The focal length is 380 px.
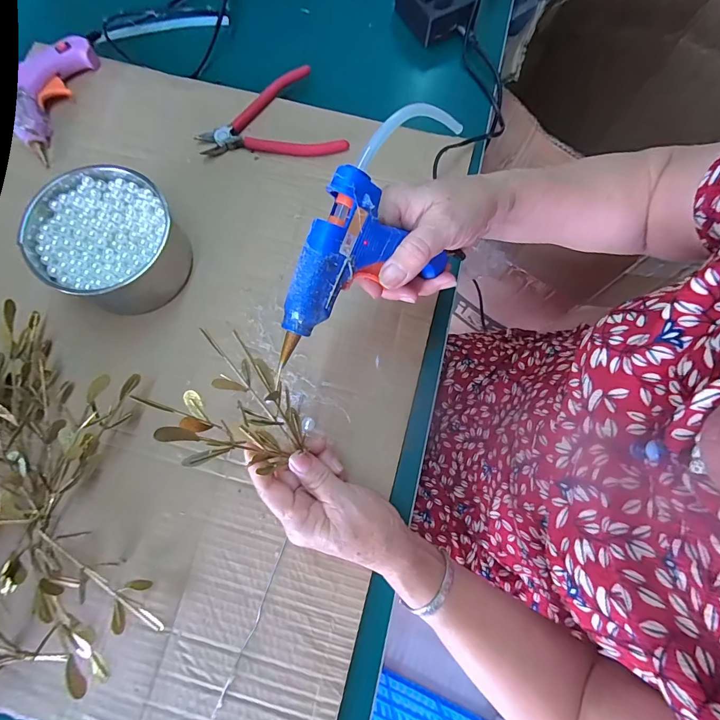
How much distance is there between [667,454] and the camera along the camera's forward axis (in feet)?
0.66

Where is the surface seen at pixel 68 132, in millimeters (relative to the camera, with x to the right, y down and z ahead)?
(-330, -258, 436)

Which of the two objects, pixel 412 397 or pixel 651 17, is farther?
pixel 651 17

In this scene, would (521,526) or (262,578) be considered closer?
(262,578)

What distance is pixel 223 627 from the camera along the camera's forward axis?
1.024 ft

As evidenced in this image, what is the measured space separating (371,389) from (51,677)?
350 millimetres

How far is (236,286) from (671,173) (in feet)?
1.28

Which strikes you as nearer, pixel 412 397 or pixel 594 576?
pixel 594 576

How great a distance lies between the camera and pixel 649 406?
0.773ft

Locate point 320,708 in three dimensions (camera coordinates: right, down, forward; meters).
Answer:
(-0.031, 0.278, 0.301)

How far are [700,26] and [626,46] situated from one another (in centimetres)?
11.3

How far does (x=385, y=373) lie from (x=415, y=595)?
18.3 cm

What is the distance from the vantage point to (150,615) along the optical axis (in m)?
0.31

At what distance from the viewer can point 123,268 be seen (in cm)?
34.9

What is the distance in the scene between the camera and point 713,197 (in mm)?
248

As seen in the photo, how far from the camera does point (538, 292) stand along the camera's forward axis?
26.08 inches

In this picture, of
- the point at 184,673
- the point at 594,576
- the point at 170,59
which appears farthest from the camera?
the point at 170,59

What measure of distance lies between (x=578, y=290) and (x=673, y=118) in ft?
2.01

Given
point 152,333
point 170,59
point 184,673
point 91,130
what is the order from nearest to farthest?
point 184,673 < point 152,333 < point 91,130 < point 170,59

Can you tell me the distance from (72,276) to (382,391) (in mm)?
292

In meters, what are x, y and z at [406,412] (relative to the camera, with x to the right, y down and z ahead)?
(0.044, 0.049, 0.356)

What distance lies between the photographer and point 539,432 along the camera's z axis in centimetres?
35.2

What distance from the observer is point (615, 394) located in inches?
10.02
